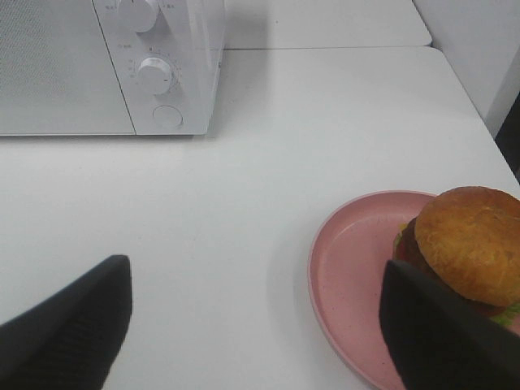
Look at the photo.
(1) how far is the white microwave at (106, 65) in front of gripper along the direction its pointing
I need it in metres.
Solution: about 0.372 metres
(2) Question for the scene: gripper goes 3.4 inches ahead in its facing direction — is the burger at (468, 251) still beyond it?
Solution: yes
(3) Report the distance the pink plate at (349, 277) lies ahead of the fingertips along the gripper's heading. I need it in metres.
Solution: about 0.214 metres
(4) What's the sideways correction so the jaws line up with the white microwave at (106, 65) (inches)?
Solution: 6.5 inches left
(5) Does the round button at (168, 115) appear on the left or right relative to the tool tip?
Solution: left
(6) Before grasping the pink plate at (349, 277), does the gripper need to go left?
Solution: no
